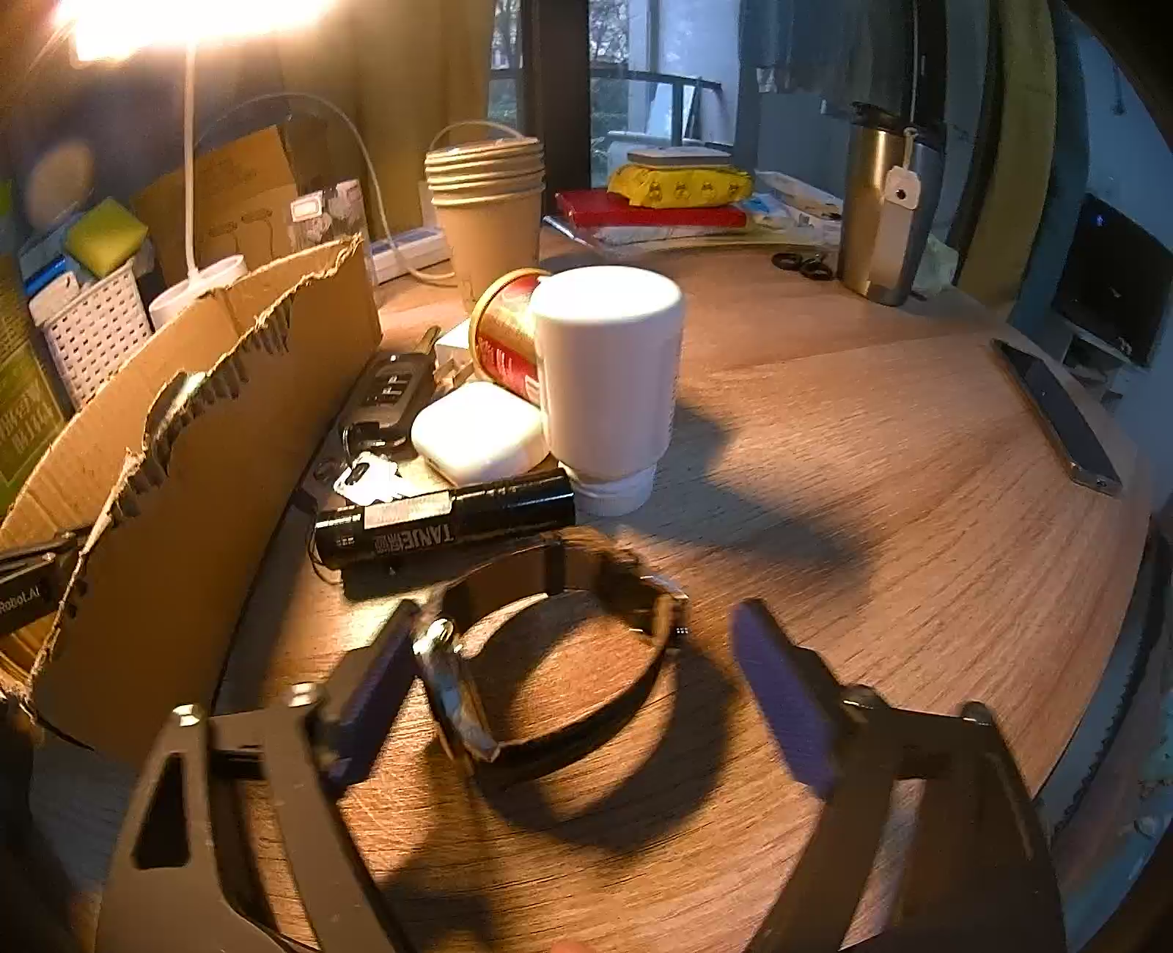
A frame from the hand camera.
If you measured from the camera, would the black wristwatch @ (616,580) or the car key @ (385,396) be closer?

That's the black wristwatch.

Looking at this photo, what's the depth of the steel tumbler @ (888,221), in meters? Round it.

Depth: 0.24 meters.

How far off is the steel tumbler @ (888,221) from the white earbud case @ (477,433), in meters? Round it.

They're about 0.33 meters apart.

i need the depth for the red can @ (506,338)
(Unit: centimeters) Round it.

Roughly 17 centimeters.

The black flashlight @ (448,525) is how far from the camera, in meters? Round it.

0.13 meters or so.

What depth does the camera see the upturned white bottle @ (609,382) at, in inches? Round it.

5 inches, roughly.

